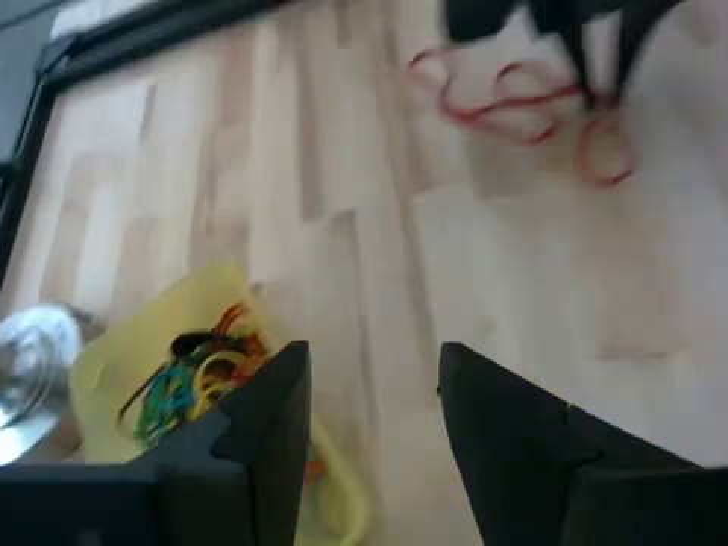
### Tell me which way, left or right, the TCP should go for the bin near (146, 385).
left

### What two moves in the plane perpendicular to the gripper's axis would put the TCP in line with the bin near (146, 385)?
left: 13.5 centimeters / down: 12.5 centimeters

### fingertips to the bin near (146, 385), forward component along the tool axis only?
about 18.7 centimeters

